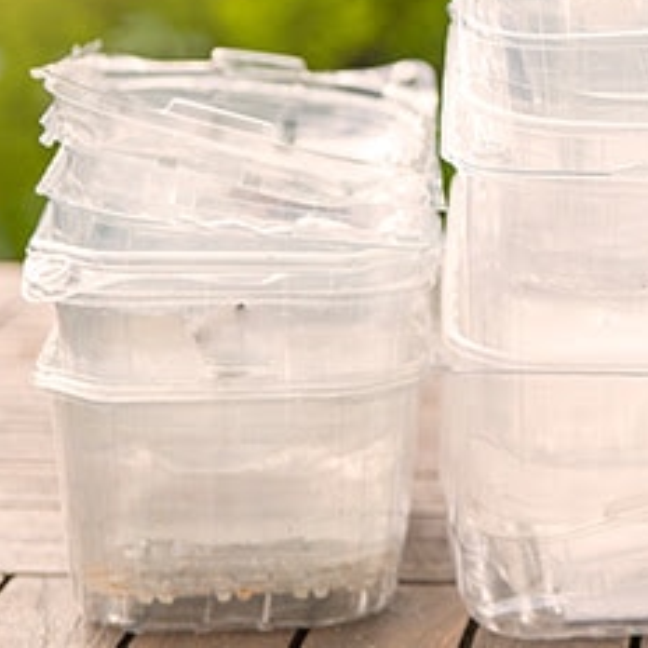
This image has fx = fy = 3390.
Operator: real length of the stack of plastic containers near [236, 330]? Report lengths in centimeters. Round it.
Robot: 17 centimetres
Operator: Measure the width of the stack of plastic containers near [236, 330] from the image. Report lengths in centimeters. Round it.
Robot: 11 centimetres
